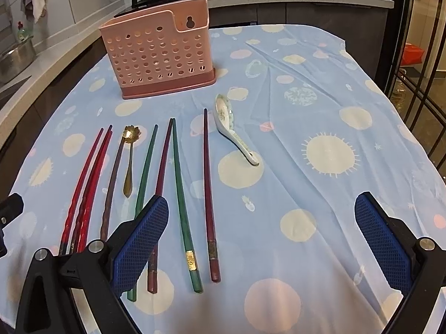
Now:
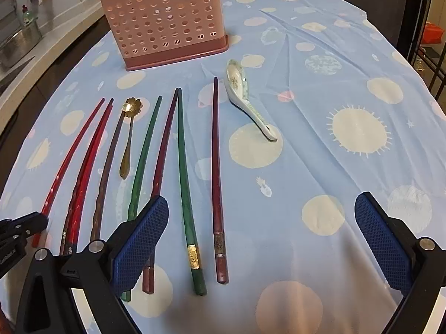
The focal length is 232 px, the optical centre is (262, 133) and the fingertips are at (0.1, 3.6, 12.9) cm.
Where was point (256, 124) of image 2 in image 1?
[241, 151]
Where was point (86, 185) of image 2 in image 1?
[91, 202]
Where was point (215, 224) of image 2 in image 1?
[208, 233]
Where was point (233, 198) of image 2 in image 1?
[223, 213]
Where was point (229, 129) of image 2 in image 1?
[218, 155]
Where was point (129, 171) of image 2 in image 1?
[132, 190]
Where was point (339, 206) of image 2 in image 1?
[312, 218]
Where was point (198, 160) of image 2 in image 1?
[193, 182]
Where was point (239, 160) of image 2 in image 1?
[227, 182]
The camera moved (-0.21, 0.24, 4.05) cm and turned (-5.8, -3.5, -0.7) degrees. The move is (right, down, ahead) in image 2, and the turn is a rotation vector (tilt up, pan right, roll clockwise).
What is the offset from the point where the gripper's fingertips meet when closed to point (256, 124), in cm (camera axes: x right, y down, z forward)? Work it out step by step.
Same point in image 1: (241, 151)
Lens distortion: small
Corrected for the turn = (241, 151) rotated by (5.8, 3.5, 0.7) degrees = (255, 127)
Shift in y = 127 - 124 = 3 px, too small to triangulate
Estimated depth: about 23.7 cm
Right of the camera = (x - centre x) * depth / focal length = (256 - 262) * 23.7 / 232 = -0.6 cm
Down from the camera = (y - centre y) * depth / focal length = (124 - 133) * 23.7 / 232 = -0.9 cm
From the fingertips = (right, down, depth) - fingertips = (-0.6, -0.9, 23.7) - (0.1, 3.6, 12.9) = (-0.7, -4.5, 10.8) cm
Would closing now pinch that exact spot? no
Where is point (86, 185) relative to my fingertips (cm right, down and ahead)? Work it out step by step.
Same point in image 1: (91, 202)
Lens distortion: noticeable, but triangulation still works here
Corrected for the turn = (91, 202) rotated by (5.8, 3.5, 0.7) degrees = (115, 173)
Shift in x = 115 - 86 = 29 px
Pixels from centre = 115 - 262 = -147 px
Depth = (focal length * move right - pixels from centre * move ahead) / shift = (232 * (-0.21) - (-147) * 4.05) / 29 = (-48.72 - (-595.35)) / 29 = 546.63 / 29 = 18.8 cm
Right of the camera: about -18.7 cm
Down from the camera: about 5.5 cm
From the fingertips = (right, down, depth) - fingertips = (-18.7, 5.5, 18.8) - (0.1, 3.6, 12.9) = (-18.8, 1.9, 5.9) cm
Would closing now pinch that exact spot? no
